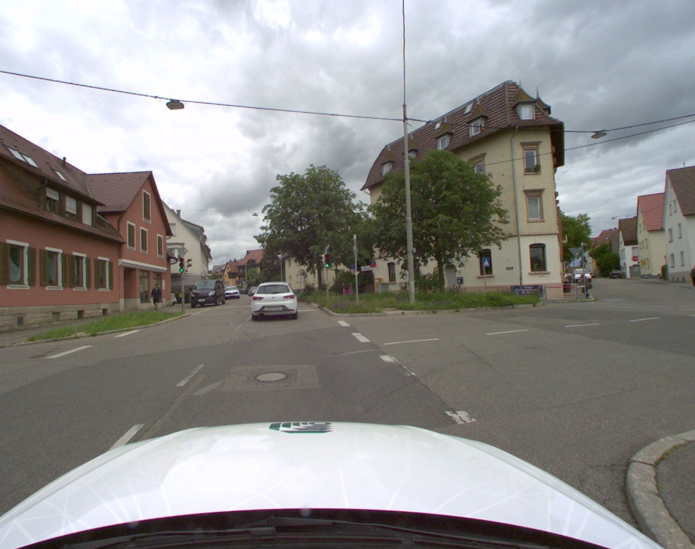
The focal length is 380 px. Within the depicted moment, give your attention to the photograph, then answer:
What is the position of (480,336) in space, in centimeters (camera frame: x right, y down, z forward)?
(310, 146, 962)

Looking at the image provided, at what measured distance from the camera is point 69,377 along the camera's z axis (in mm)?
5742

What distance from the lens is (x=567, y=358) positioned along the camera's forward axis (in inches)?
278

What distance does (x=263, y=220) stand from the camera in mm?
31744

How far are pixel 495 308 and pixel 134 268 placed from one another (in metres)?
20.9

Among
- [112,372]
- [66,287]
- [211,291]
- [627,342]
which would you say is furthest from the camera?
[211,291]

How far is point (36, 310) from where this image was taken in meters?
13.6

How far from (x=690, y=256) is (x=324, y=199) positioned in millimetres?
37978

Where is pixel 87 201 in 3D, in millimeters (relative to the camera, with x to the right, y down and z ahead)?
(-13082, -3637, 17410)

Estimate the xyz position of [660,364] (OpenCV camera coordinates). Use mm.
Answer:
(4819, 1394, 6694)

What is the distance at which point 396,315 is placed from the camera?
47.8 feet

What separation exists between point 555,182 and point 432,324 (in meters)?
24.2

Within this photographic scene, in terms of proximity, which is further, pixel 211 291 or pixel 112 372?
pixel 211 291

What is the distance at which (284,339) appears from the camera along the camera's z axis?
927 centimetres

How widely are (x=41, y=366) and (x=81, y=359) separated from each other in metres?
0.72

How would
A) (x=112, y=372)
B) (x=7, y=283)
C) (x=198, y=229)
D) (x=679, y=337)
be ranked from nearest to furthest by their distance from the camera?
(x=112, y=372)
(x=679, y=337)
(x=7, y=283)
(x=198, y=229)

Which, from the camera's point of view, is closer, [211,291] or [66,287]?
[66,287]

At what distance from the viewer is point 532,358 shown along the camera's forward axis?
22.9 ft

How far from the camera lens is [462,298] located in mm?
17597

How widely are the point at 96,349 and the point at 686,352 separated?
11882mm

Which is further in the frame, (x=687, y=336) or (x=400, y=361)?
(x=687, y=336)

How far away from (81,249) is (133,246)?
5.37 m

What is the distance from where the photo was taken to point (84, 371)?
6.26 m
